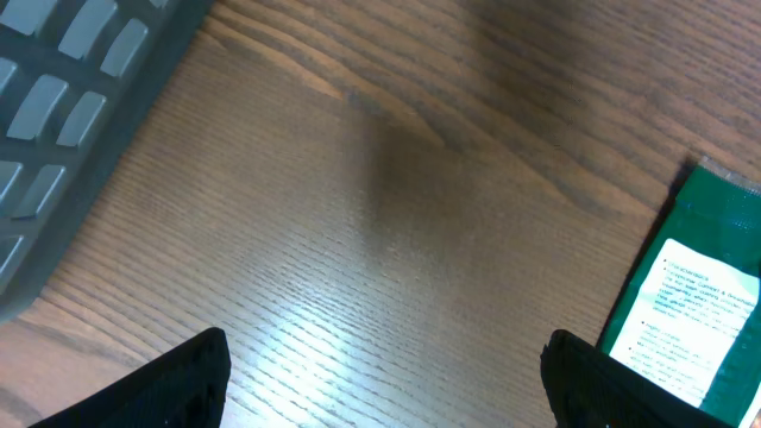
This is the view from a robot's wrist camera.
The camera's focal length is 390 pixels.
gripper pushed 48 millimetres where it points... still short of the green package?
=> Yes
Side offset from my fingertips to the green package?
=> It's 158 millimetres to the right.
